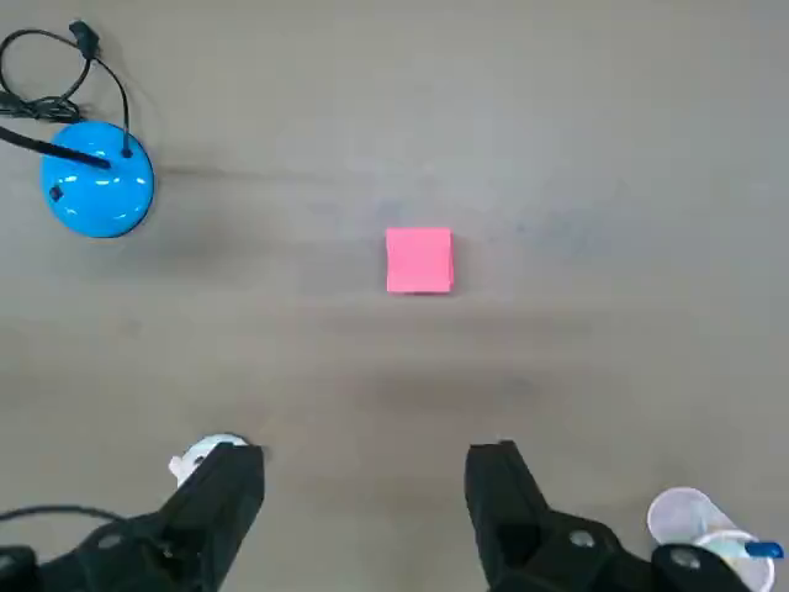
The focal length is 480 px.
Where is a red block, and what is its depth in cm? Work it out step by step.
Pixel: (421, 260)
Edge pixels: (386, 260), (453, 260)
Span in the image = 453 - 386 = 67 px
Physical span ≈ 6.3 cm
Distance from the camera = focal length × physical span / span in the image = 480 × 6.3 / 67 = 45.1 cm
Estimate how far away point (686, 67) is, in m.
0.523
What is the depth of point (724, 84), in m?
0.523
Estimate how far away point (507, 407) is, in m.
0.586
